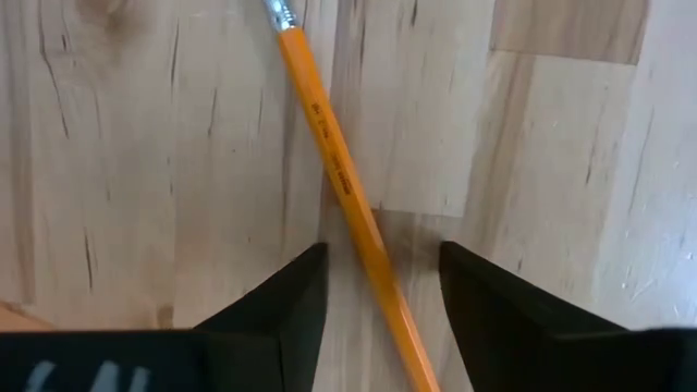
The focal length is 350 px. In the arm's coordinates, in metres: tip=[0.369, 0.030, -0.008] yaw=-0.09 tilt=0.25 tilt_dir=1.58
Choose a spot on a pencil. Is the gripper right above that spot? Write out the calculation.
Pencil: at (340, 168)
Going straight down, the gripper lands at: (387, 257)
Offset right in the picture ≈ -0.014 m
Offset up in the picture ≈ 0.028 m
Picture right, in the arm's axes = (cos(yaw), sin(yaw)) = (cos(-0.09), sin(-0.09)) = (0.996, -0.090)
Picture up, in the arm's axes = (-sin(yaw), cos(yaw)) = (0.090, 0.996)
Move = offset right × picture right + offset up × picture up = -0.014 × (0.996, -0.090) + 0.028 × (0.090, 0.996) = (-0.011, 0.029) m
Goal = tip + move = (0.369, 0.030) + (-0.011, 0.029) = (0.358, 0.059) m
Length of the move = √((-0.011)² + 0.029²) = 0.031 m
Lined up (within 0.02 m)? 0.031 ≥ 0.02, so no
